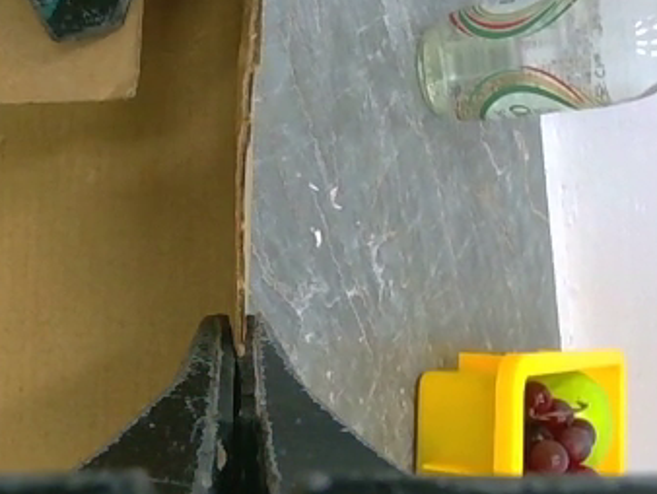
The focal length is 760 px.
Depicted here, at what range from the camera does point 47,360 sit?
18.3 cm

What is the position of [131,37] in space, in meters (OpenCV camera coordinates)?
(-0.032, -0.034, 0.121)

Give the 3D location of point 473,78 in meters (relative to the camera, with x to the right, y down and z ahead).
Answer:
(0.077, -0.091, 0.422)

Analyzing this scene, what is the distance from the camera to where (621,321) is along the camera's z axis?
2.239 ft

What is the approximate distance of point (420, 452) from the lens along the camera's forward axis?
426 millimetres

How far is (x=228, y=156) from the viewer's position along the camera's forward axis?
0.566ft

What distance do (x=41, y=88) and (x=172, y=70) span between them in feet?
0.178

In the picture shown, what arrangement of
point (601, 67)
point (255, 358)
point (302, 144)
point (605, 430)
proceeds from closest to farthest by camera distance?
point (255, 358) < point (302, 144) < point (601, 67) < point (605, 430)

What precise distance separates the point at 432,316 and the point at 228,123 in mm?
305

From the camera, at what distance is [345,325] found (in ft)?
1.219

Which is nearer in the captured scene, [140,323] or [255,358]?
[255,358]

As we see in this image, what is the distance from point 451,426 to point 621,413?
0.229 meters

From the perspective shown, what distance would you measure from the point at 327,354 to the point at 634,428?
0.453m

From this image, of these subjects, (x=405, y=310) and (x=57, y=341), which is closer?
(x=57, y=341)

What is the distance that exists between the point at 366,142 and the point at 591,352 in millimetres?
233

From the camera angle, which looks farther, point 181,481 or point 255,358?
point 255,358

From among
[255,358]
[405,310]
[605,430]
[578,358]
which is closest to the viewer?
[255,358]

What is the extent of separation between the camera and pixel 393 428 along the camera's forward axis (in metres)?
0.412

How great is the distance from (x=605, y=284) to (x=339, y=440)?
63.7 cm

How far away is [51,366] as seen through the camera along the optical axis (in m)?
0.182

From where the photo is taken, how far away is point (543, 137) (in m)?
0.643

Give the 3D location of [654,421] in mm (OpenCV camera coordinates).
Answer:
(282, 152, 692)

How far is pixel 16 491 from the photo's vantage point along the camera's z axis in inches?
1.28
